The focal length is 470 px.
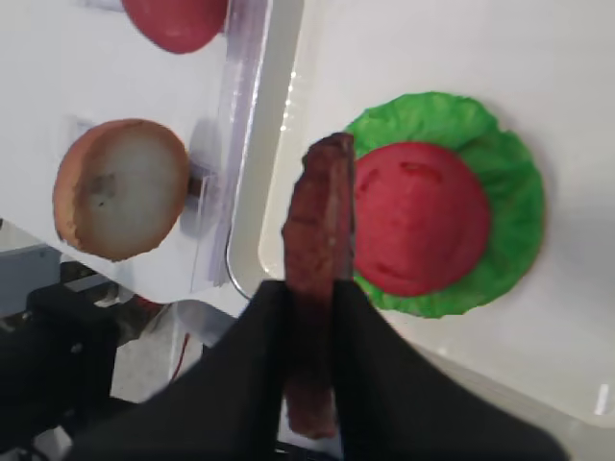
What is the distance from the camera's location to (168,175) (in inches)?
12.80

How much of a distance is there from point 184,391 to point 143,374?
1.871 meters

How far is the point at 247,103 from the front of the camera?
1.003ft

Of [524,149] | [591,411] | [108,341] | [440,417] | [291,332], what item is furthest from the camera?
[108,341]

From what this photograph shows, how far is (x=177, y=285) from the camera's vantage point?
0.385 meters

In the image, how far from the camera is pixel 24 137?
44.0 centimetres

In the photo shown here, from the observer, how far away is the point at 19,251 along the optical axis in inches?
38.03

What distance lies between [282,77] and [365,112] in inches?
2.73

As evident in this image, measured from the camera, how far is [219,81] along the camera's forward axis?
1.077 feet

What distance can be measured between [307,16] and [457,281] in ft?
0.592

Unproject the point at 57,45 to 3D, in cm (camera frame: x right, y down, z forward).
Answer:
(-21.3, -14.4, 39.9)

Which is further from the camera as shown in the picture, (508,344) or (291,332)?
(508,344)

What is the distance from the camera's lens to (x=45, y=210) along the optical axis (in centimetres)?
44.5

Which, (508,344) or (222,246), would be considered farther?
(222,246)

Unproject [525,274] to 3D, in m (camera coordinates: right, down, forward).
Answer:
(0.114, 0.031, 0.250)

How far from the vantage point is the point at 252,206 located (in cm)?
31.9

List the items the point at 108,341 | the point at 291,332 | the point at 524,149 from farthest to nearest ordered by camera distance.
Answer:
the point at 108,341
the point at 524,149
the point at 291,332

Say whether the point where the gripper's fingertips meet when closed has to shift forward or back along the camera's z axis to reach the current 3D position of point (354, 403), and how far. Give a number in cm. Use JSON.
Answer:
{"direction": "back", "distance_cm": 3.8}

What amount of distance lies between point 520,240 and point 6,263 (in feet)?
3.263

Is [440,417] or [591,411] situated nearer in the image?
[440,417]

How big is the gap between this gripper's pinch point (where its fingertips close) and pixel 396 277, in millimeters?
135

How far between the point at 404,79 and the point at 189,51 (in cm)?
13.0

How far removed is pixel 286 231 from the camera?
0.110m

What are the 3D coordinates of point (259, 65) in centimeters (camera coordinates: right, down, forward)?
(-3.0, -9.0, 28.2)

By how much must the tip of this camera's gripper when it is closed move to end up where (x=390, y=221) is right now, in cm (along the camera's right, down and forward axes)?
(4.3, -2.2, 12.5)

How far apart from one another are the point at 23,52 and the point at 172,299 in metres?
0.258

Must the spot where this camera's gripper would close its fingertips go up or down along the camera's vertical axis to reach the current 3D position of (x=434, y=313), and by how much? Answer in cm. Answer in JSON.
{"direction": "down", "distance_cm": 2.6}
